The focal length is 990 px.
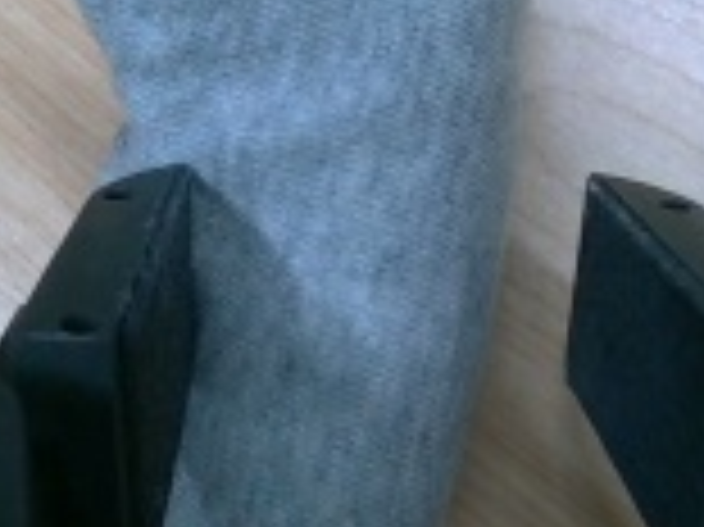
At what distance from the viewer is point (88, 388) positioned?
0.067 m

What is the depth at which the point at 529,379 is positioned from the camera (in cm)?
11.6

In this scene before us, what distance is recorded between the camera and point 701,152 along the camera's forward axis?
0.386 feet

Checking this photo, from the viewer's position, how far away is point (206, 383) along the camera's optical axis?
3.49 inches

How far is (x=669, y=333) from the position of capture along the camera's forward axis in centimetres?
7.9

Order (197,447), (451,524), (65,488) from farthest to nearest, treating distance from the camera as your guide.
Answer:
(451,524) → (197,447) → (65,488)

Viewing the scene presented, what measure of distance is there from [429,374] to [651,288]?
1.9 centimetres

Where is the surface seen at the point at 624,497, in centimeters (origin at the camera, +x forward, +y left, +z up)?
(11.1, -3.0, -2.6)

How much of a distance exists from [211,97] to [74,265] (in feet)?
0.066

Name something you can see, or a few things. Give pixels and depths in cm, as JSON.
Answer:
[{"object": "cloth", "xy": [320, 15], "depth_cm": 8.2}]

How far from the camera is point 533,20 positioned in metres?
0.126

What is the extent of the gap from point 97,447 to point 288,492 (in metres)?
0.024

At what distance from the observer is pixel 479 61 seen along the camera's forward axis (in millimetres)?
84

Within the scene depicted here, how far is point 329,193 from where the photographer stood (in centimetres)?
8.4

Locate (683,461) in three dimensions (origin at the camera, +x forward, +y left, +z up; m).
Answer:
(0.078, -0.025, -0.015)

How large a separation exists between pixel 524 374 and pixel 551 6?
4.7 cm

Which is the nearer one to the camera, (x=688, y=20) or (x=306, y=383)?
(x=306, y=383)

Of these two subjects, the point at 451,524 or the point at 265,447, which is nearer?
the point at 265,447
